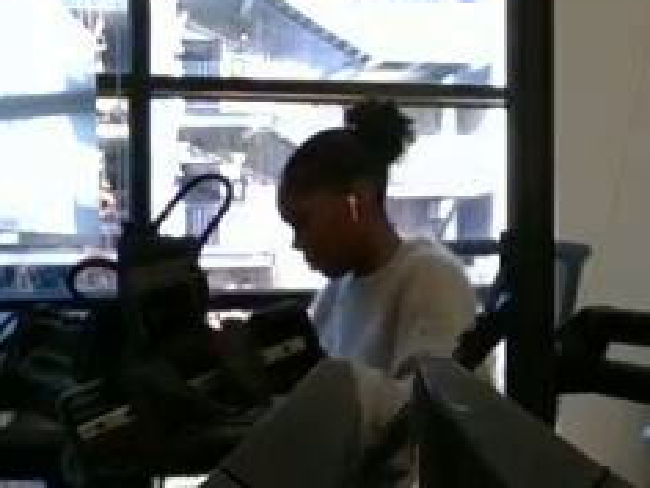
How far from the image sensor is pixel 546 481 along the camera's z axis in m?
0.072

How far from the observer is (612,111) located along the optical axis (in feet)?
8.759

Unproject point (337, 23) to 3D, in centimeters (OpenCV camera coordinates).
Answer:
(4.0, -74.6, 302.3)

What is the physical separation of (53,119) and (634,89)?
6.466 ft

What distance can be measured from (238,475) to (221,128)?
2.966 meters

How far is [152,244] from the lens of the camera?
0.653 meters

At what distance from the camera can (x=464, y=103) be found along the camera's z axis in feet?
10.307

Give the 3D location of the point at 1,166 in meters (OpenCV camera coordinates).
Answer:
(-0.362, -0.086, 0.986)

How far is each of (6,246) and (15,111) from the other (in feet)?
0.521

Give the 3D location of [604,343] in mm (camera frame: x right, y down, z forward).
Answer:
(290, 103, 932)

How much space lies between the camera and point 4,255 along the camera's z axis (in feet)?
3.394

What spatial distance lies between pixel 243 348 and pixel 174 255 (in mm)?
89

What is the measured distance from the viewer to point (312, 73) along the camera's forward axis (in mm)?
3035

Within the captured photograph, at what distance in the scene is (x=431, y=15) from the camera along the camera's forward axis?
3.072 m

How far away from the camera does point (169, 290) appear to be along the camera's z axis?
2.082 ft

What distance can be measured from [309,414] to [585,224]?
107.52 inches

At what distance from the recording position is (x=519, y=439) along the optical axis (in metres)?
0.081
